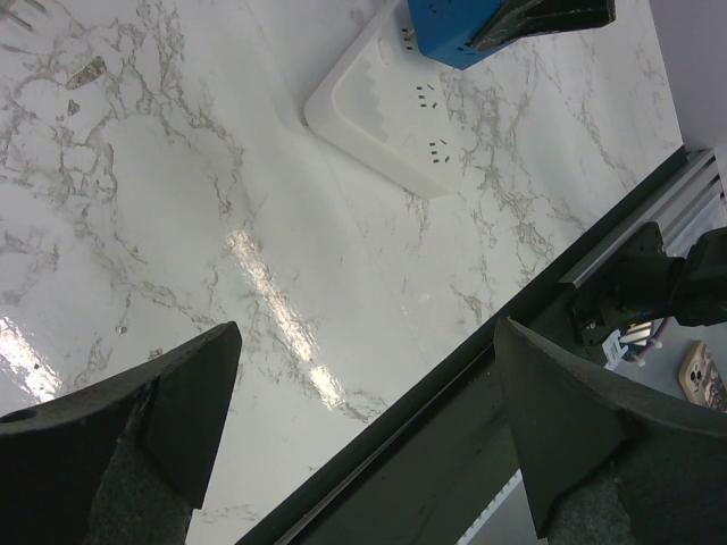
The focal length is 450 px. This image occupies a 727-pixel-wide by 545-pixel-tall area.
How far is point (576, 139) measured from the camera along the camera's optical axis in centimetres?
48.3

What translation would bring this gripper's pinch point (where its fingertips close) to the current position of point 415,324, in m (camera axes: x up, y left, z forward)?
(-0.023, -0.039, 0.225)

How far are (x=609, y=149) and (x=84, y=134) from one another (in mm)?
519

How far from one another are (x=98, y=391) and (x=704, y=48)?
0.79 meters

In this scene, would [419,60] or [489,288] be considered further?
[489,288]

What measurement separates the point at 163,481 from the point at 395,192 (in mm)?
296

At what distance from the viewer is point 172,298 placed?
276mm

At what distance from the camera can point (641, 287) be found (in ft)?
1.56

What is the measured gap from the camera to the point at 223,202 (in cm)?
29.1

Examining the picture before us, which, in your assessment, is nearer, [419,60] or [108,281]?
[108,281]

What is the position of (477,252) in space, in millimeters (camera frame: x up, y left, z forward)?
(20, -99, 410)

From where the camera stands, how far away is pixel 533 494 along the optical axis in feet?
0.38

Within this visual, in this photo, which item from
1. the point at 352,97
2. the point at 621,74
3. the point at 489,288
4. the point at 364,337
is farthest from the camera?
the point at 621,74

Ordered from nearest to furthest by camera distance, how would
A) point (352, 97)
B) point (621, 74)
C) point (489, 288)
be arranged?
point (352, 97)
point (489, 288)
point (621, 74)

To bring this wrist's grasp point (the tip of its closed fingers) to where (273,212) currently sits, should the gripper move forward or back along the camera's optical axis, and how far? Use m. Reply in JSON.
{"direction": "forward", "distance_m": 0.159}

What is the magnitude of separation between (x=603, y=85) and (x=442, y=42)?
0.32m

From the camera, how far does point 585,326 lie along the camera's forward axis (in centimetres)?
48.1

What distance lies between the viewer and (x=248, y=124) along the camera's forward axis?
298mm

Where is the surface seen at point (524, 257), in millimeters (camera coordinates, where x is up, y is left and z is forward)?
(17, -153, 443)

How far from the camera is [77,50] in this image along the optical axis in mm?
248

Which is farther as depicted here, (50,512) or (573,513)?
(573,513)

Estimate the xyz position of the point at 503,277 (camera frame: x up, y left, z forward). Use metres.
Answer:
(-0.003, -0.129, 0.429)

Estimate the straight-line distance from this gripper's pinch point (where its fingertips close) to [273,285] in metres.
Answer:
0.17

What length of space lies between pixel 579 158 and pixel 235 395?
0.43 metres

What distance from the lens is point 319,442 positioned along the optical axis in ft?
1.09

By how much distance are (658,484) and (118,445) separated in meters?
0.09

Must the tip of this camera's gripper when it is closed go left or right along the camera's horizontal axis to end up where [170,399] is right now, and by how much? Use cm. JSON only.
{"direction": "left", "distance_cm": 4.2}
